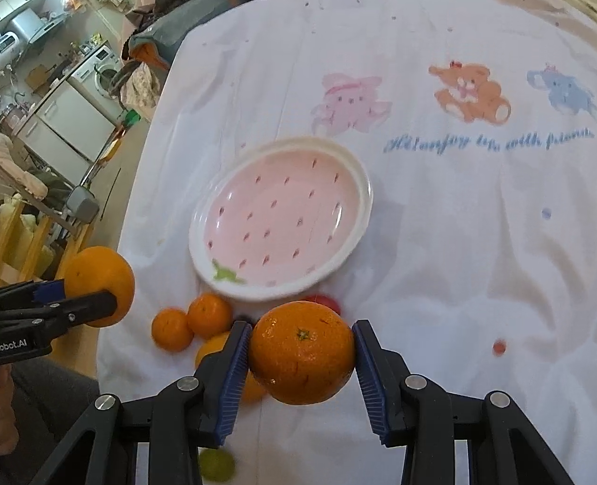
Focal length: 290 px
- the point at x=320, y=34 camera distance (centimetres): 46.4
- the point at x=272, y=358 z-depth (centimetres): 10.0
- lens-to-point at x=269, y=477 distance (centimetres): 16.5
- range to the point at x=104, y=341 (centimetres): 29.0
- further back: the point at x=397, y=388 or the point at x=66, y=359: point at x=66, y=359
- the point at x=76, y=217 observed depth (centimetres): 147.9
